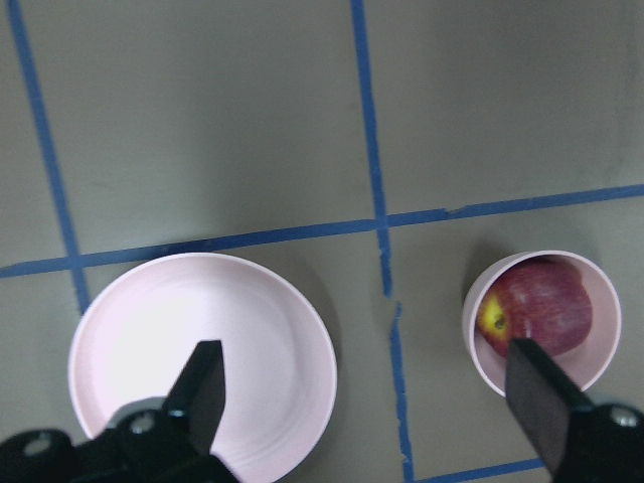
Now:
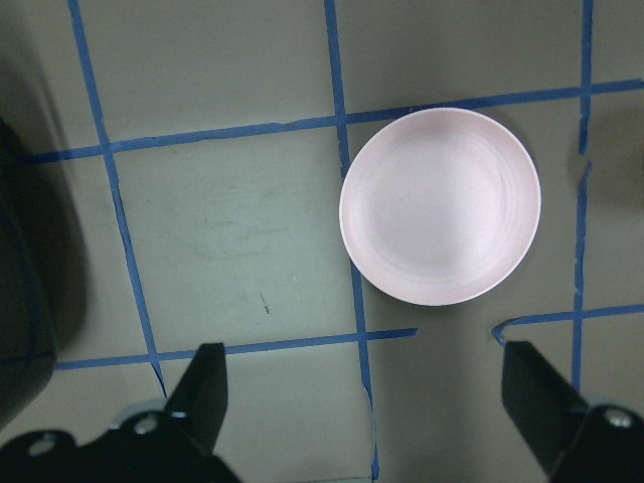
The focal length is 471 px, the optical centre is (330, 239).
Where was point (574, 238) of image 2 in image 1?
[391, 396]
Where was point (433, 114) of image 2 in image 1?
[183, 260]
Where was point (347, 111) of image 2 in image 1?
[82, 251]
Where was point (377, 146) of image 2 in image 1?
[119, 298]
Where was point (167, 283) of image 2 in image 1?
out of view
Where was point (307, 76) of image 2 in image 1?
[23, 210]
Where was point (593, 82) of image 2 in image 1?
[389, 212]
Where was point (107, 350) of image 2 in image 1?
out of view
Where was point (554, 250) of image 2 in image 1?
[369, 411]
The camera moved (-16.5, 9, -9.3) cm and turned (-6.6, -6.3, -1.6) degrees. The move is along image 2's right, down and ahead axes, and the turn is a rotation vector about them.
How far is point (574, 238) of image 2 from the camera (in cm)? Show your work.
In image 1: (391, 396)
Lens distortion: small
Corrected for the turn = (391, 396) rotated by (6.6, 6.3, 1.6) degrees = (438, 342)
Shift in x = 438 - 574 = -136 px
Pixels from centre = 438 - 330 = 108 px
Depth = (focal length * move right - pixels from centre * move ahead) / shift = (471 * (-16.5) - 108 * (-9.3)) / (-136) = (-7771.5 - (-1004.4)) / (-136) = -6767.1 / (-136) = 49.8 cm
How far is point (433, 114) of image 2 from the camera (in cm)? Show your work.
In image 1: (183, 260)
Lens distortion: small
Corrected for the turn = (183, 260) rotated by (6.6, 6.3, 1.6) degrees = (238, 202)
Shift in x = 238 - 433 = -195 px
Pixels from centre = 238 - 330 = -92 px
Depth = (focal length * move right - pixels from centre * move ahead) / shift = (471 * (-16.5) - (-92) * (-9.3)) / (-195) = (-7771.5 - 855.6) / (-195) = -8627.1 / (-195) = 44.2 cm
